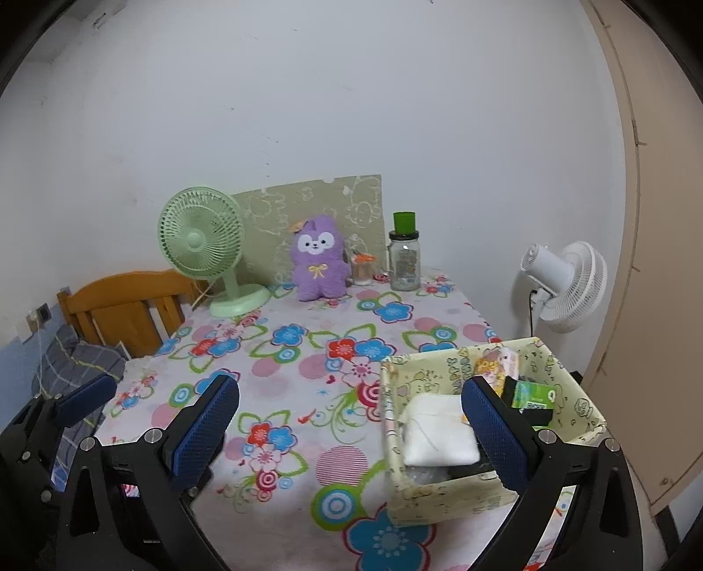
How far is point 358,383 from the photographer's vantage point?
0.39 metres

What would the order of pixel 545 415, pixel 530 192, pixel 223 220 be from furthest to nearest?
1. pixel 530 192
2. pixel 223 220
3. pixel 545 415

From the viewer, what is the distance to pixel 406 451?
0.22 metres

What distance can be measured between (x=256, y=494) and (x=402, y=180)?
74.1 centimetres

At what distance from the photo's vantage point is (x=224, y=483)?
0.24 meters

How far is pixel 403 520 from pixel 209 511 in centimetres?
20.7

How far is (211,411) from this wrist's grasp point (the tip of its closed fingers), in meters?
0.07

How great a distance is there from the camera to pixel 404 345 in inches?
18.02

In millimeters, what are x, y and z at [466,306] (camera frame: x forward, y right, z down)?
(551, 255, 12)

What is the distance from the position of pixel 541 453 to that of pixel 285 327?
535mm

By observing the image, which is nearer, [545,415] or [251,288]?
[545,415]

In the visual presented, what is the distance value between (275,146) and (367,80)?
313mm

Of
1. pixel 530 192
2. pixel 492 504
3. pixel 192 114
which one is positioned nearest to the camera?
pixel 492 504

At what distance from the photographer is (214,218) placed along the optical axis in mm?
492

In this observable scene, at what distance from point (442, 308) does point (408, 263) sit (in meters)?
0.14

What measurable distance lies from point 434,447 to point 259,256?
0.69 m

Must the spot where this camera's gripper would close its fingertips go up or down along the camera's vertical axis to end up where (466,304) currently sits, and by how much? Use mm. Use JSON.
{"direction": "up", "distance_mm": 30}

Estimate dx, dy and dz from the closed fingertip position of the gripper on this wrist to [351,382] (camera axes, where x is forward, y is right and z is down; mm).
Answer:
(259, 2, 83)

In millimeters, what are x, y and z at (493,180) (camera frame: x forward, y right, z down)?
(662, 425, -356)

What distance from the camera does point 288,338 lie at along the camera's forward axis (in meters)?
0.51

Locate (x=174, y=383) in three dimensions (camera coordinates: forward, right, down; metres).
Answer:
(0.401, -0.317, 0.150)

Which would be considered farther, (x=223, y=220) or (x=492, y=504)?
(x=223, y=220)

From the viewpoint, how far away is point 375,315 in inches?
22.09

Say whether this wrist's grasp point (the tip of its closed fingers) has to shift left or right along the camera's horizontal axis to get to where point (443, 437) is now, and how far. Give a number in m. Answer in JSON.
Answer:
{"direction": "right", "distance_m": 0.086}

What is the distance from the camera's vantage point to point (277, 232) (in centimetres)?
73.0

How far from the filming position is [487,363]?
0.25m

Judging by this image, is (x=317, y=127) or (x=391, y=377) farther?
(x=317, y=127)
